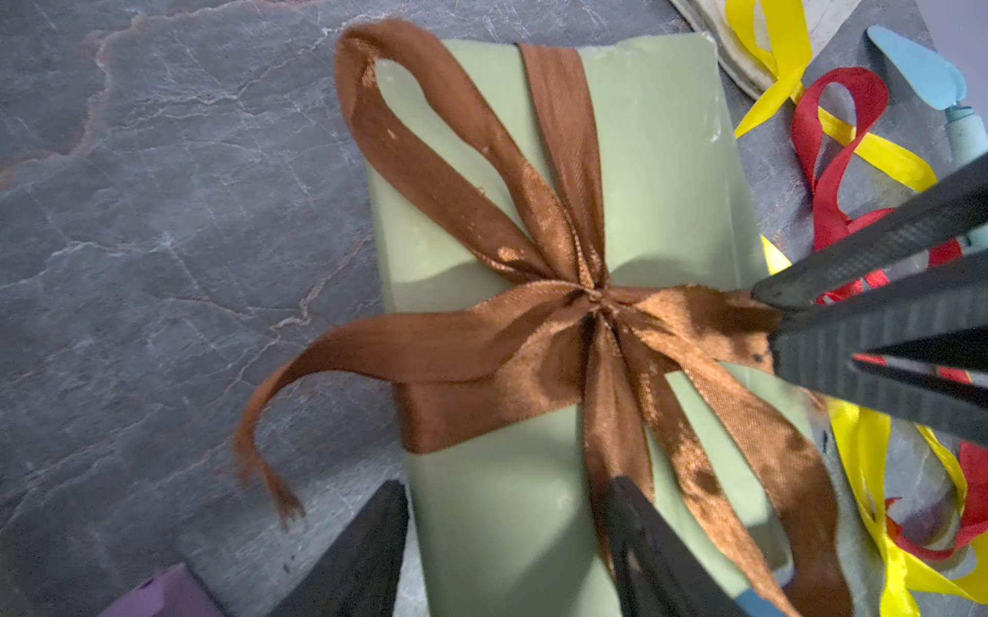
<question>If you rotated the image a half turn, which side of the brown ribbon at pixel (571, 339) would the red ribbon at pixel (835, 225) be on, left or right?</question>
<answer>left</answer>
<question>If the two objects were slid sideways until they lined up along the camera's line of sight, which would block the other from view, the red ribbon at pixel (835, 225) or the brown ribbon at pixel (571, 339)?</question>
<answer>the brown ribbon</answer>
<question>Which side of the brown ribbon at pixel (571, 339), left or right in the image, would need padding to protect it from a sideways knock against the red ribbon at pixel (835, 225)?</question>
<answer>right</answer>
<question>Reading the photo row by row from the top, which of the brown ribbon at pixel (571, 339) or the red ribbon at pixel (835, 225) would you reach first?</question>
<answer>the red ribbon</answer>
